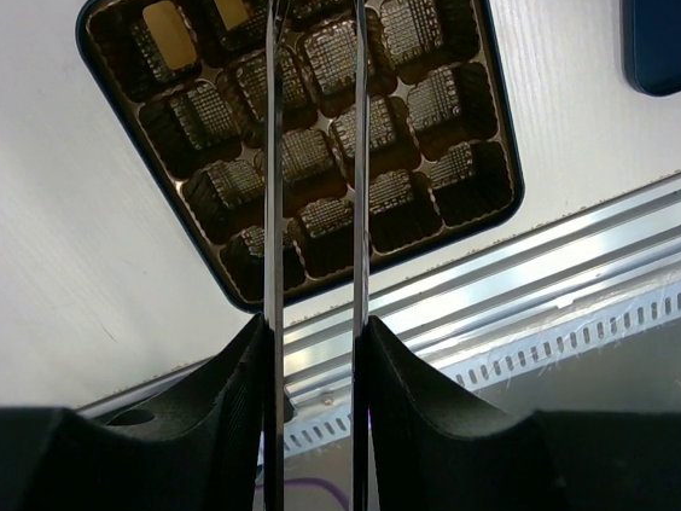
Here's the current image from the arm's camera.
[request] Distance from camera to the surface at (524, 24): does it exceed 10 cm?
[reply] yes
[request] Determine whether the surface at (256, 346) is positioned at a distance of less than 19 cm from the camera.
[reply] yes
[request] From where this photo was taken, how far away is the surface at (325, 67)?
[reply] 27.2 cm from the camera.
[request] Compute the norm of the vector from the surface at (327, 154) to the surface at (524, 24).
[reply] I'd say 13.6 cm.
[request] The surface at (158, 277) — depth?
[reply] I'd estimate 33.4 cm.
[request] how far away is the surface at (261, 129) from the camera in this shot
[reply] That's 28.0 cm.
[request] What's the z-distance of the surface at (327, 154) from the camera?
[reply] Looks like 29.4 cm.
